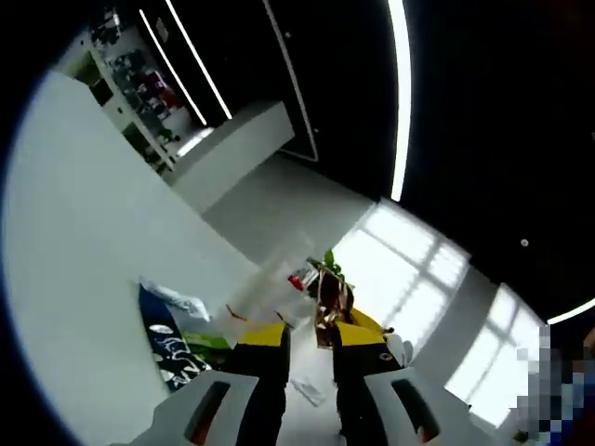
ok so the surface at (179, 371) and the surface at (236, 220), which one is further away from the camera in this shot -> The surface at (236, 220)
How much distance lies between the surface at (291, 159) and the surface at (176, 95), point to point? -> 10.9 feet
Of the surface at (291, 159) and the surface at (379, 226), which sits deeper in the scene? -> The surface at (291, 159)
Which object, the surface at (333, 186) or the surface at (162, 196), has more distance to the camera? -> The surface at (333, 186)
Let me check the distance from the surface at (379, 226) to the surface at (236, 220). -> 7.3 feet
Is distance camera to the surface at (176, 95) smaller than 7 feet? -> No
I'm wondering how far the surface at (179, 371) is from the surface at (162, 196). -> 1.9 feet
